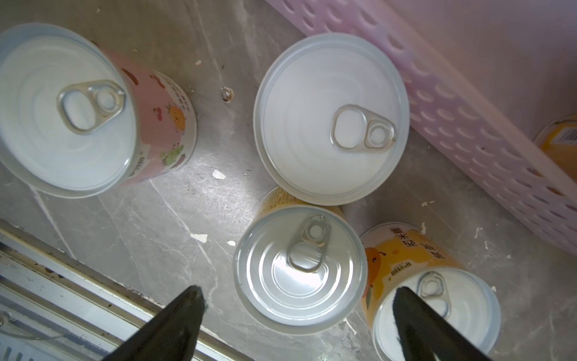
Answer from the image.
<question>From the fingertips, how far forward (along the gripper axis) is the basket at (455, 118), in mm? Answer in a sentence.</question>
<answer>The along-axis distance from the fingertips to the basket at (455, 118) works out to 33 mm.</answer>
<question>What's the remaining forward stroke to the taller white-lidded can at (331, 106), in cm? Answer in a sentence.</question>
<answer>The approach-axis offset between the TCP and the taller white-lidded can at (331, 106) is 4.4 cm.</answer>
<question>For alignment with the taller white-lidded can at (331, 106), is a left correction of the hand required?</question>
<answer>no</answer>
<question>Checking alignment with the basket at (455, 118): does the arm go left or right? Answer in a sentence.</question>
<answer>Relative to my fingers, the basket at (455, 118) is on my right.</answer>
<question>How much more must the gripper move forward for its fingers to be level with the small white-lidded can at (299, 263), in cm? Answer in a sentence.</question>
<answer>The small white-lidded can at (299, 263) lies ahead of the gripper tips, along the gripper axis, by 2.2 cm.</answer>
